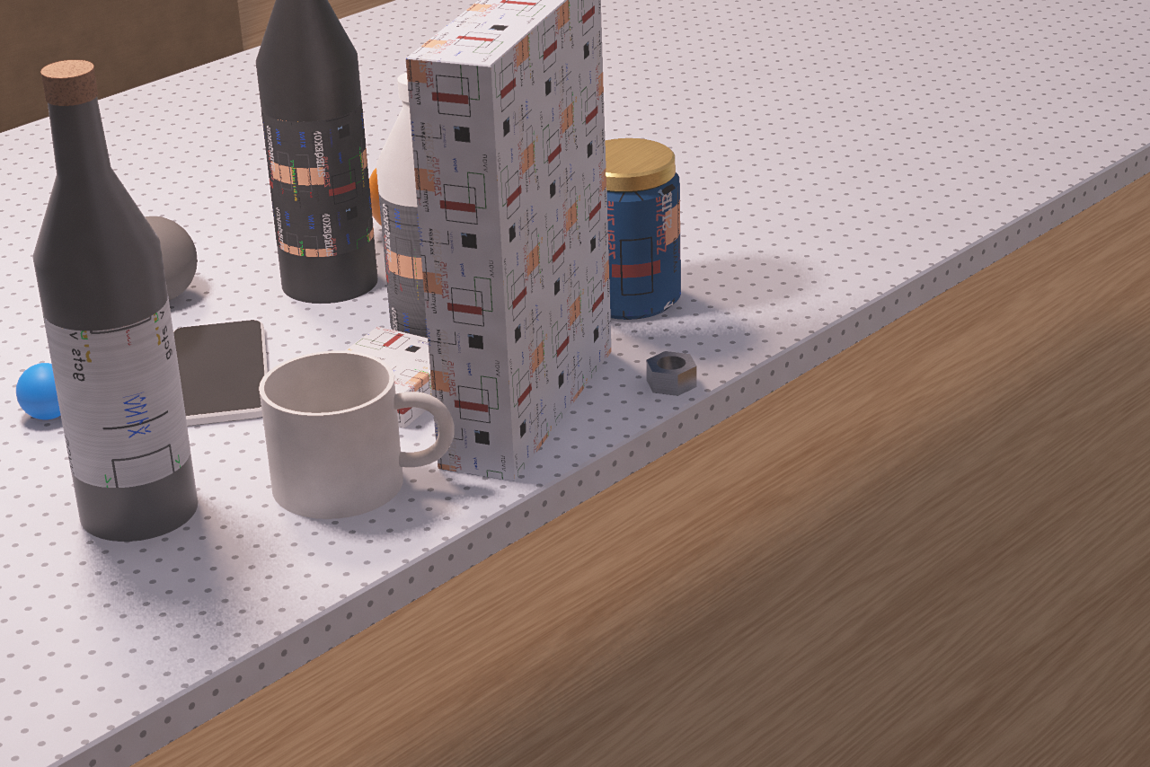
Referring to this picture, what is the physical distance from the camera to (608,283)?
1.469 metres

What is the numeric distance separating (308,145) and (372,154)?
1.075ft

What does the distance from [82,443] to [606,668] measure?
1310 mm

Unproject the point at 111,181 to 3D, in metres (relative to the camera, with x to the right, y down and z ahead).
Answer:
(-0.274, -0.119, 1.212)

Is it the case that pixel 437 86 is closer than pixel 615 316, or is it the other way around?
pixel 437 86

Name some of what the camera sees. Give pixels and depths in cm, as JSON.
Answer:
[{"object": "box", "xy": [511, 222], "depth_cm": 127.1}, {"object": "ball", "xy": [38, 392], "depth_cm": 141.4}]

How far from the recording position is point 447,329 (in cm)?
130.4

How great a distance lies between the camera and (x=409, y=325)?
4.879 feet

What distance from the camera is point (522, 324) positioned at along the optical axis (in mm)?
1315

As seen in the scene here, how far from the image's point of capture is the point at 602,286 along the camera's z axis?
1.456 metres

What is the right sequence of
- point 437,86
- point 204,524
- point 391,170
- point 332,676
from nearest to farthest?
point 437,86 < point 204,524 < point 391,170 < point 332,676

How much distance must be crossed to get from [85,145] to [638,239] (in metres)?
0.456

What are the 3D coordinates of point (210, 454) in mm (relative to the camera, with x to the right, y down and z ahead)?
(-247, 48, 1389)

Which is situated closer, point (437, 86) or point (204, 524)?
point (437, 86)

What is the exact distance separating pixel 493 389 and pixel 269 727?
1.212 m

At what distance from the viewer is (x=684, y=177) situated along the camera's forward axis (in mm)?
1777

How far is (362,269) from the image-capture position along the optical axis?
5.206ft

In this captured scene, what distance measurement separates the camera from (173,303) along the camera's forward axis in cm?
159.5
